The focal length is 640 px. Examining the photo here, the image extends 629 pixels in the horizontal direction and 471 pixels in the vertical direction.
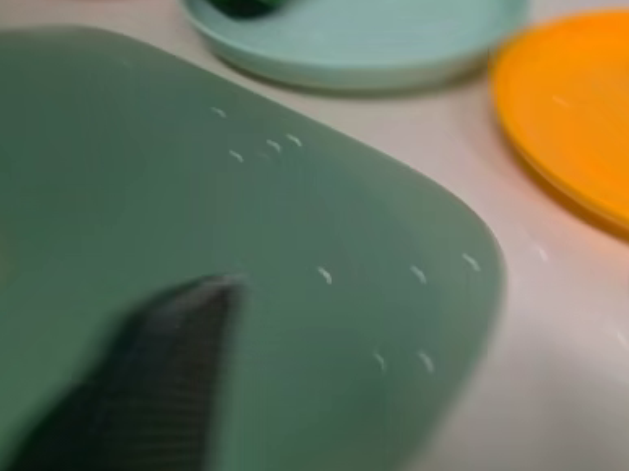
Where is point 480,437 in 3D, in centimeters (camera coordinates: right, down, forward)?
(4.6, 5.6, 17.2)

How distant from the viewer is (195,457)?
8.1 cm

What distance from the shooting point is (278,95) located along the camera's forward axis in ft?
1.030

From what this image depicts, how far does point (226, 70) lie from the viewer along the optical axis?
13.03 inches

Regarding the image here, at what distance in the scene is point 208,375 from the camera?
0.287ft

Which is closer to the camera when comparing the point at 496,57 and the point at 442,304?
the point at 442,304

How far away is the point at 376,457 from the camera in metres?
0.168

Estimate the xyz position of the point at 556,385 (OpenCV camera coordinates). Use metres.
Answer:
(0.072, 0.044, 0.183)

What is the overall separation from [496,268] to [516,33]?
0.172 meters

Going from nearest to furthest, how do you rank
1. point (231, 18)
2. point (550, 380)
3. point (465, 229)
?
point (550, 380) → point (465, 229) → point (231, 18)

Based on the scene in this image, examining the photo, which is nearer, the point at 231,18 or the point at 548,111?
the point at 548,111

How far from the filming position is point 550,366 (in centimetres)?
18.9

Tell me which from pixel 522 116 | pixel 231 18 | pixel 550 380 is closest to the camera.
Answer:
pixel 550 380

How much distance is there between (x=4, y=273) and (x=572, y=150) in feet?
0.742

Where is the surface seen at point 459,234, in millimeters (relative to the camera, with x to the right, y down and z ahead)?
(54, 0, 234)

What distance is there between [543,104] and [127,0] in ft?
0.830

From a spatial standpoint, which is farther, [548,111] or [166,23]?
[166,23]

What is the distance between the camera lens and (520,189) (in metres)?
0.254

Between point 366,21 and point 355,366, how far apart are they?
0.236 m

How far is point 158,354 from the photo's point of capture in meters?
0.074

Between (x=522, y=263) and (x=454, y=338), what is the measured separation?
0.148ft

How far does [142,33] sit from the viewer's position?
1.198 ft

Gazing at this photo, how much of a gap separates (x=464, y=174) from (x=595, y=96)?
9.5 centimetres
